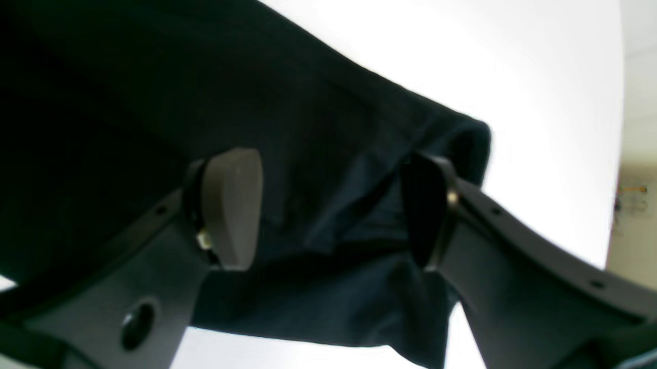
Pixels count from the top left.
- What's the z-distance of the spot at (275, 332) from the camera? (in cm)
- 14.7 cm.
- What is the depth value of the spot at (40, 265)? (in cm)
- 11.6 cm.
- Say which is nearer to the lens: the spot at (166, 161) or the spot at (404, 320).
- The spot at (166, 161).
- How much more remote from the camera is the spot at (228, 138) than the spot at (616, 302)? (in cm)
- 9.4 cm.
